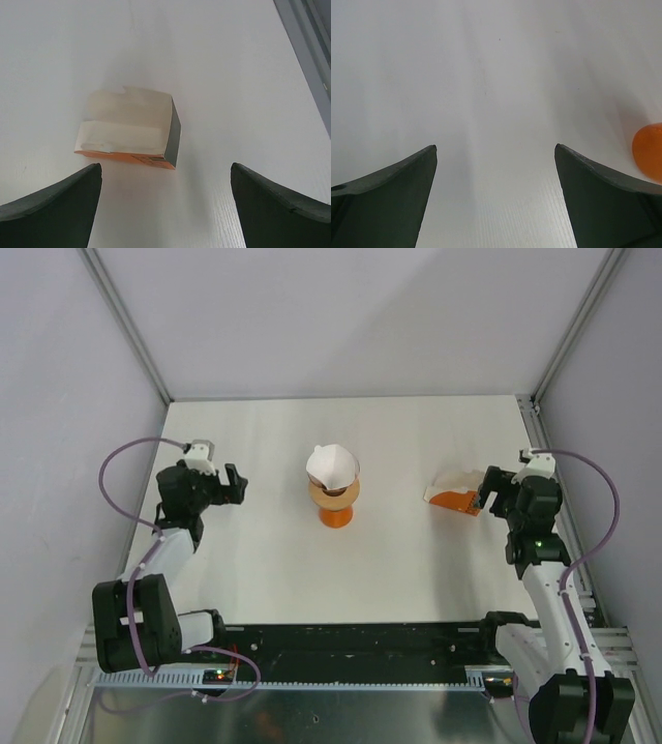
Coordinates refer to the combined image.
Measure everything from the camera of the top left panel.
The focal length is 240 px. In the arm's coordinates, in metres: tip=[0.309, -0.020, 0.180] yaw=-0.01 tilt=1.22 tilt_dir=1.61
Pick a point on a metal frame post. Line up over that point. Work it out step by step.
Metal frame post: pixel (322, 74)
Going straight down, the gripper lands at: (182, 196)
Gap right in the image ≈ 0.201 m
Gap up in the image ≈ 0.164 m
Image right, in the arm's axes = (cos(yaw), sin(yaw)) = (cos(-0.01), sin(-0.01)) = (1.000, -0.010)
Image up, in the arm's axes = (-sin(yaw), cos(yaw)) = (0.010, 1.000)
Move = gap right * image right + gap up * image up = 0.201 * (1.000, -0.010) + 0.164 * (0.010, 1.000) = (0.203, 0.162) m
Target = tip + move = (0.309, -0.020) + (0.203, 0.162) = (0.512, 0.142) m
Length of the move = sqrt(0.203^2 + 0.162^2) = 0.260 m
Lined up before the move (within 0.02 m)? 0.260 >= 0.02, so no
